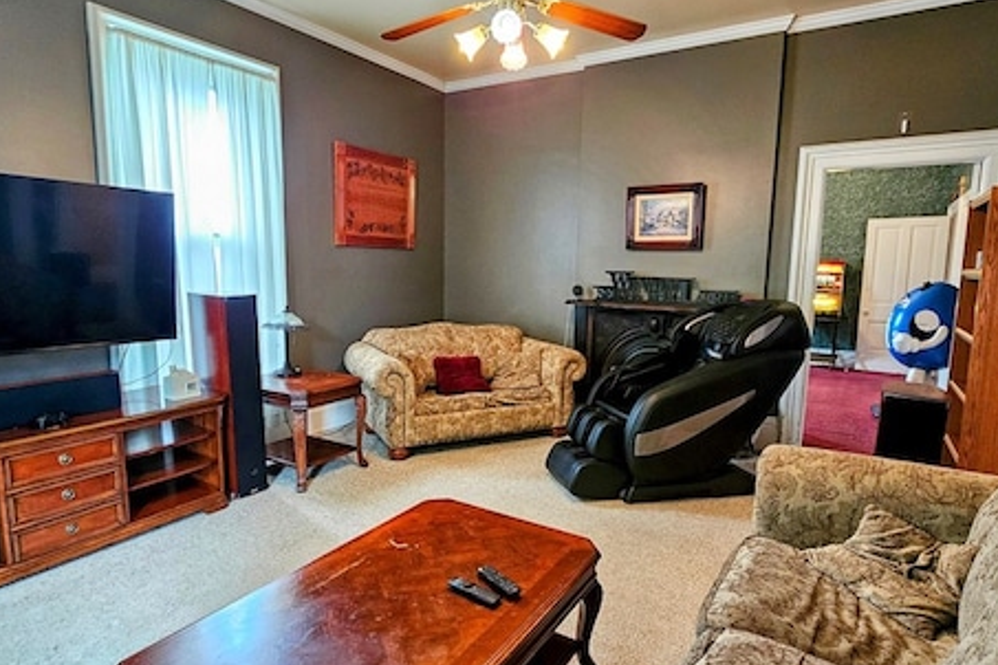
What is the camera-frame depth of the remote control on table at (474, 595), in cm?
150.2
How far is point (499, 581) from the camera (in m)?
1.540
